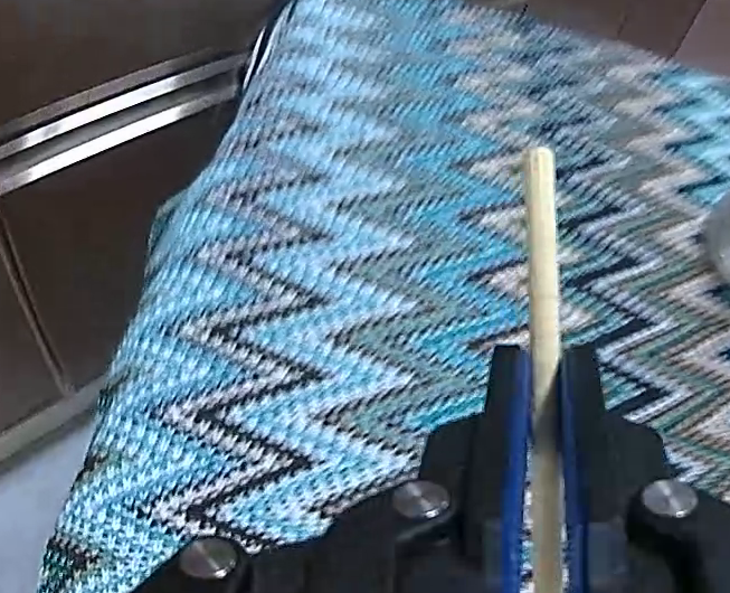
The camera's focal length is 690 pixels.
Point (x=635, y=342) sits 0.34 m from the camera.
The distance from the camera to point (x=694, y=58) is 1.12 m.
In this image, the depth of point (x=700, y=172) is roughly 0.42 m.
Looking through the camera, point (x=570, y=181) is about 0.39 m away.
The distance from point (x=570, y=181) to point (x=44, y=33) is 0.33 m.
